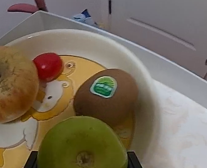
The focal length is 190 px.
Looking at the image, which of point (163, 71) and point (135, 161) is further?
point (163, 71)

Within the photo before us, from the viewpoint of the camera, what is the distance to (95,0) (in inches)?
43.92

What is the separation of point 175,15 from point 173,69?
0.949 metres

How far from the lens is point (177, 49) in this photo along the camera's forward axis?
1143mm

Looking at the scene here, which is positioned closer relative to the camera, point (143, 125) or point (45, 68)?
point (143, 125)

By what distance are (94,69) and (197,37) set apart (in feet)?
3.266

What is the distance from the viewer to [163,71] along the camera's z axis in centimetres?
18.7

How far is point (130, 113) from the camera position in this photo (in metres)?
0.165

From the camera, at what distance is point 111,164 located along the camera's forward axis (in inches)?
3.56

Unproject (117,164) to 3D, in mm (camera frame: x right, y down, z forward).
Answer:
(8, 41, 92)

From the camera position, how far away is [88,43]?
206 mm

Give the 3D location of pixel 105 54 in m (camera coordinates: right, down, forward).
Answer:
(0.003, -0.032, 0.200)

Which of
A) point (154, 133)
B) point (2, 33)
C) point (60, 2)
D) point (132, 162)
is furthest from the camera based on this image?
point (60, 2)

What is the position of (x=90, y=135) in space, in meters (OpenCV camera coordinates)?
(-0.006, 0.026, 0.094)

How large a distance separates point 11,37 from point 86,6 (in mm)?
947

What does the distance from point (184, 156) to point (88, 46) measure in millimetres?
151

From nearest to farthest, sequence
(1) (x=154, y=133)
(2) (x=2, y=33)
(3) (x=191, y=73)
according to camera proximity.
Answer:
(1) (x=154, y=133)
(3) (x=191, y=73)
(2) (x=2, y=33)

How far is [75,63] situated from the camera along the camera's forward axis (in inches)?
8.37

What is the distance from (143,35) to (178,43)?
0.806 feet

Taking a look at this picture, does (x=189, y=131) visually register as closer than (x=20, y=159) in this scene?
No

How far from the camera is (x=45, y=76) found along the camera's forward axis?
0.187m

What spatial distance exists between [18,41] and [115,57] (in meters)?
0.115

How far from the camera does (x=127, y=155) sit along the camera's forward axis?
0.351 ft
